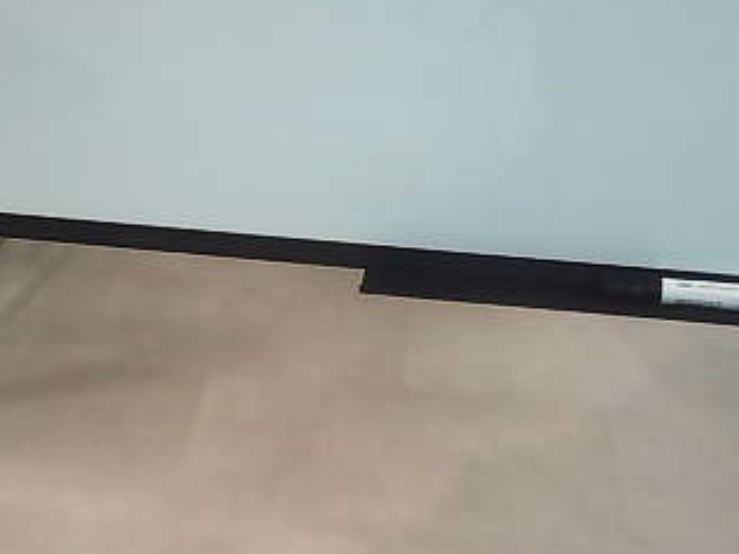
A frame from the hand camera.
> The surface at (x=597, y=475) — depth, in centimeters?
around 151.8 centimeters
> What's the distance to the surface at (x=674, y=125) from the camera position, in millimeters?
around 563 millimeters
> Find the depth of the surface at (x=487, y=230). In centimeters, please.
around 60.2 centimeters
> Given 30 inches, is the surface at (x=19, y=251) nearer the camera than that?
no
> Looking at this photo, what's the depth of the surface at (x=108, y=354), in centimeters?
around 174.1 centimeters
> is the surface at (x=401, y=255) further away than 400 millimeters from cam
yes
